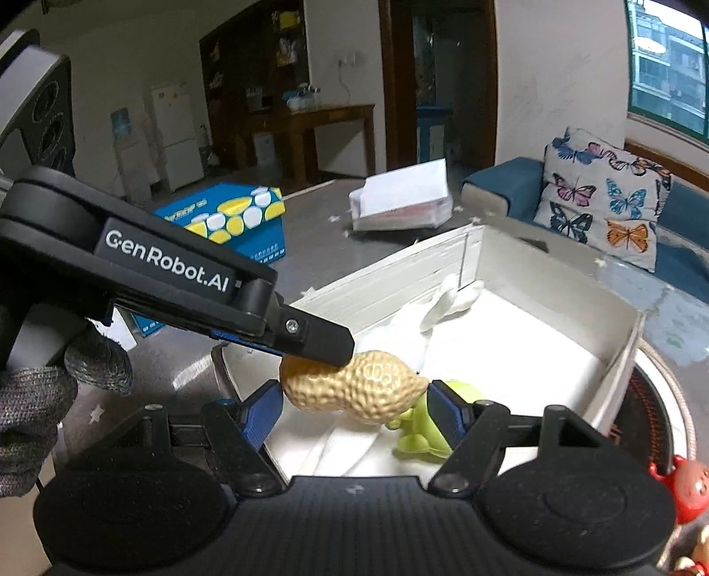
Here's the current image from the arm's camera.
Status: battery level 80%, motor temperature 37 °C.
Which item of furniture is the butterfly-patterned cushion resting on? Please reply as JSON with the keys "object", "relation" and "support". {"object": "butterfly-patterned cushion", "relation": "on", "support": "blue sofa"}
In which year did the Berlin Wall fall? The Berlin Wall fell in 1989.
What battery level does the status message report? 80%
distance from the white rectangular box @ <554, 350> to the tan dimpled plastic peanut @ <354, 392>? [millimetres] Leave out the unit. 230
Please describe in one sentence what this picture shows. A black gripper holds a tan, peanut-shaped object above an open white box in a living space, with a blue sofa and wooden furniture in the background.
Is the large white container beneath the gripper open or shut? The large white container is open.
